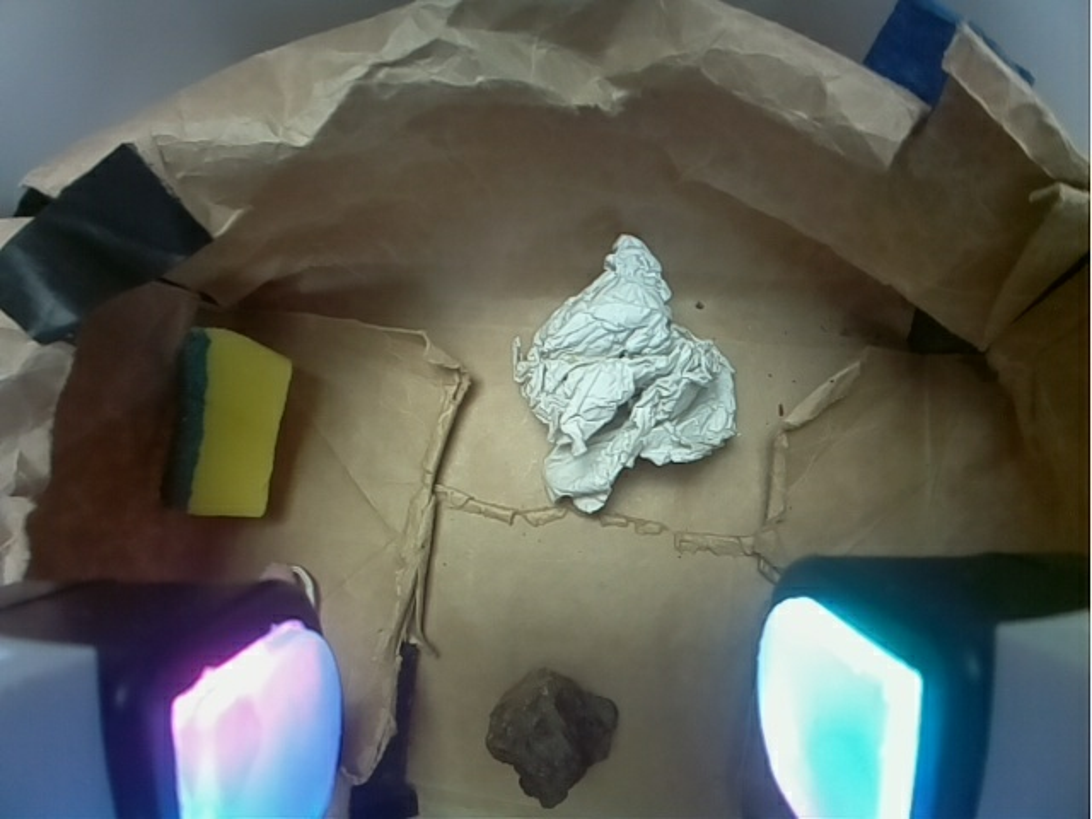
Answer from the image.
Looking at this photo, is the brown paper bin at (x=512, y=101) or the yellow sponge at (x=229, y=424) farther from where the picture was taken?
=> the yellow sponge
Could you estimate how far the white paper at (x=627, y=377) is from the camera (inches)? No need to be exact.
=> about 6 inches
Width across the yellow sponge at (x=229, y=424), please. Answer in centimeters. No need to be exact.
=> about 3 centimeters
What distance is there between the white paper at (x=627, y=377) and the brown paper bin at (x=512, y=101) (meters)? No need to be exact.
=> about 0.07 meters
